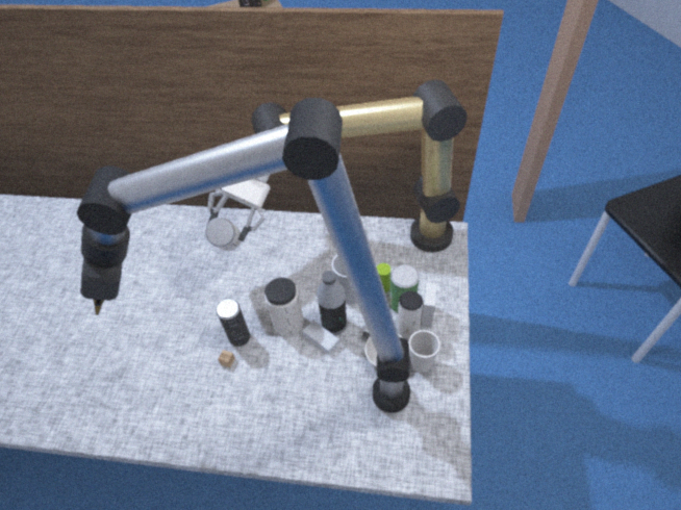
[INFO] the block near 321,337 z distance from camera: 48.4 inches.
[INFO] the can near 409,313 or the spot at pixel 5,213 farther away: The spot at pixel 5,213.
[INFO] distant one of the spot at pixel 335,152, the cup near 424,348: The cup near 424,348.
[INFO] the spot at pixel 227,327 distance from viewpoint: 46.5 inches.
